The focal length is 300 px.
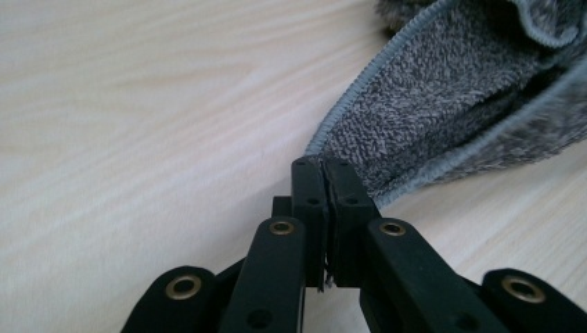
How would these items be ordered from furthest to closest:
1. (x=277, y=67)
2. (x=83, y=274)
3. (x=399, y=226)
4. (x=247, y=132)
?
(x=277, y=67)
(x=247, y=132)
(x=83, y=274)
(x=399, y=226)

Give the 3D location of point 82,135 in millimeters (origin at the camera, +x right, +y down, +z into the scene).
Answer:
(-91, -13, 129)

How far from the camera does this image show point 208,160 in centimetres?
12.9

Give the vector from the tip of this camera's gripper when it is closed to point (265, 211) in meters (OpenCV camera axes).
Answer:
(-0.021, 0.011, 0.007)

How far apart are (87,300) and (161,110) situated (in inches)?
3.22

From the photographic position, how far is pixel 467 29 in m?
0.110

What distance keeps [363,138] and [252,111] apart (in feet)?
0.199

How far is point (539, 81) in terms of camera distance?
106 mm

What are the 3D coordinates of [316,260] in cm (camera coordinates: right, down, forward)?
(0.6, 2.5, 7.9)

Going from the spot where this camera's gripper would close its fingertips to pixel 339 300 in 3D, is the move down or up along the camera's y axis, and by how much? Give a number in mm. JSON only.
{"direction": "down", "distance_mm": 41}

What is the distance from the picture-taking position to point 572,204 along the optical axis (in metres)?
0.133

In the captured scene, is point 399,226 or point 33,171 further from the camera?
point 33,171

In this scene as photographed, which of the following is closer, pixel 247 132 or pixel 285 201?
pixel 285 201

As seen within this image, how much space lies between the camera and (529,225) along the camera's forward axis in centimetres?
12.6

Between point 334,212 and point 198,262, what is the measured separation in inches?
2.27

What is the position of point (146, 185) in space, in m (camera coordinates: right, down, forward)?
(-0.059, 0.008, 0.120)

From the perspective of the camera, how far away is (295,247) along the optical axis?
0.064 m

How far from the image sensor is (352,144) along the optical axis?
0.107m

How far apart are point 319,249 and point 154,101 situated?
0.109 m

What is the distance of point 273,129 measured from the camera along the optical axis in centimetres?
14.0

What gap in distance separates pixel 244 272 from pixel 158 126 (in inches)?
3.95

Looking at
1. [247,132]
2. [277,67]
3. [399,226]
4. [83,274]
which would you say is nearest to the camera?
[399,226]

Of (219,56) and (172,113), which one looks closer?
(172,113)

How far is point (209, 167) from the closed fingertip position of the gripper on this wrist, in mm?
48

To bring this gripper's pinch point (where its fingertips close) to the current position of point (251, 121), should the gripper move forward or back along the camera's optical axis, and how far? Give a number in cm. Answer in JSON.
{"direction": "forward", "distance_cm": 2.8}

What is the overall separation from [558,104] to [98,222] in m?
0.165

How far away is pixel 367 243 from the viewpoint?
0.071m
